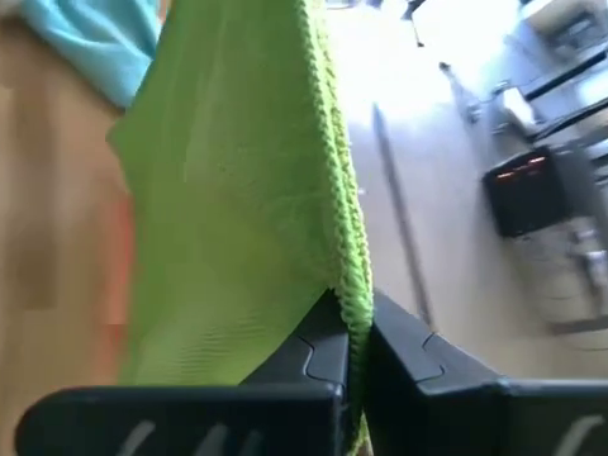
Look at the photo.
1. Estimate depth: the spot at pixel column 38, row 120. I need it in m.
Its depth is about 0.43 m.
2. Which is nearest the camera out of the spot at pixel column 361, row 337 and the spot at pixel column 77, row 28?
The spot at pixel column 361, row 337, it seems.
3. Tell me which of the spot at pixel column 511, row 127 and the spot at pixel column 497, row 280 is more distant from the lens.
I'd go with the spot at pixel column 511, row 127.
